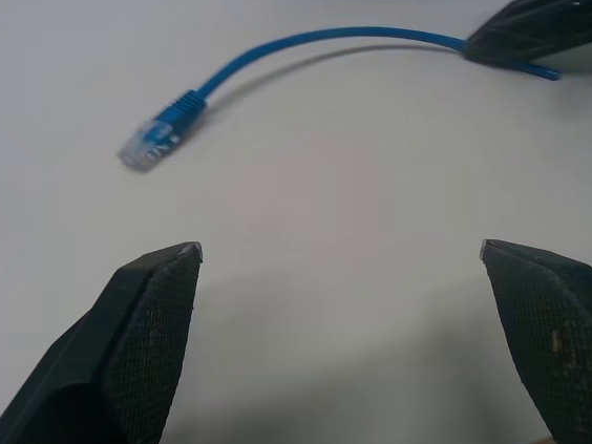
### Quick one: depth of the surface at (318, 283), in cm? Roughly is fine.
13 cm

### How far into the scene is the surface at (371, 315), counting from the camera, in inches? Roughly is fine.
5 in

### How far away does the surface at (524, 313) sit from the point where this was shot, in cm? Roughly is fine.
8 cm

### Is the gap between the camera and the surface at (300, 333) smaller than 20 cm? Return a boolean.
True

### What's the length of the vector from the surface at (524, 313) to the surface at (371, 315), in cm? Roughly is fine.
5 cm

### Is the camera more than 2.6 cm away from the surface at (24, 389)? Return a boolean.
True

